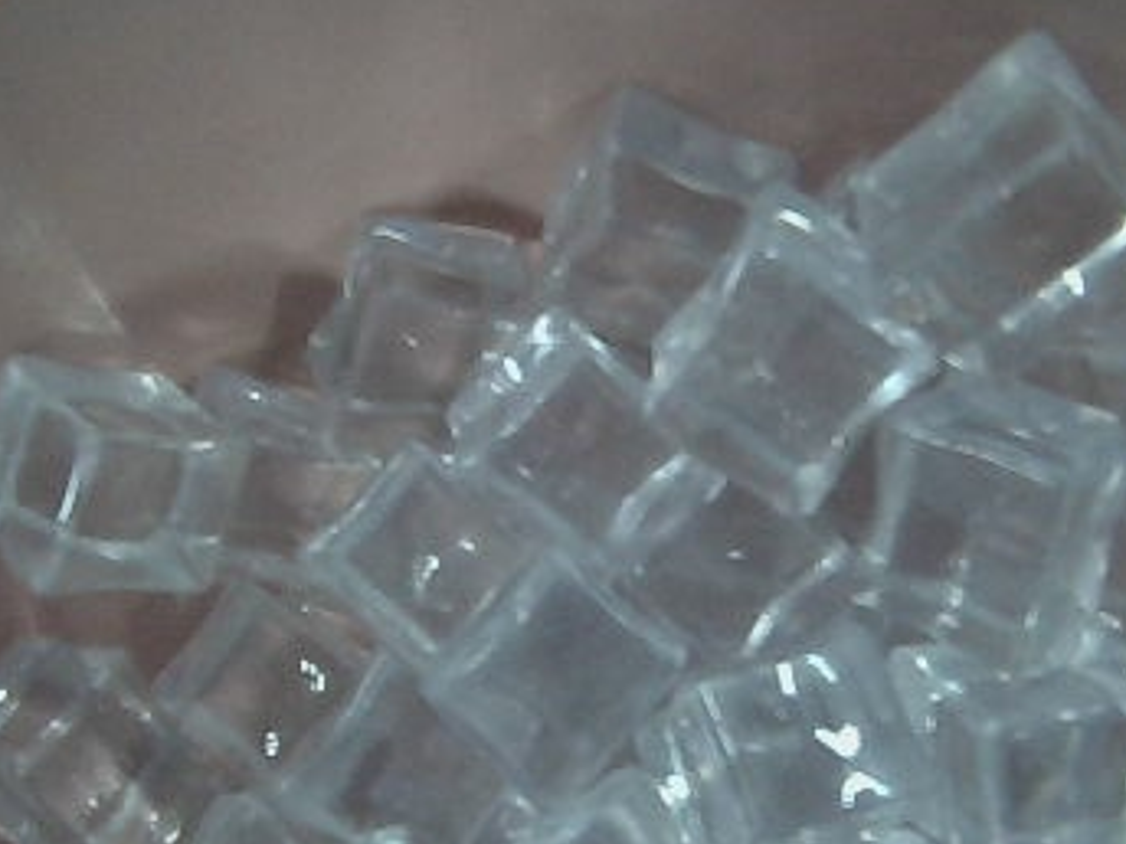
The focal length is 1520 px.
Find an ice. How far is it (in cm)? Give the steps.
Position in the image: (96, 475)
Opposite edges: (81, 591), (109, 371)
Size in the image = √((109 − 81)² + (591 − 371)²) = 222 px
Actual size ≈ 2.5 cm
Depth = focal length × actual size / size in the image = 1520 × 2.5 / 222 = 17.1 cm
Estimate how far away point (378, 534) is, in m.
0.16
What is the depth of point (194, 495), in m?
0.17
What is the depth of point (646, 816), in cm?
15.6
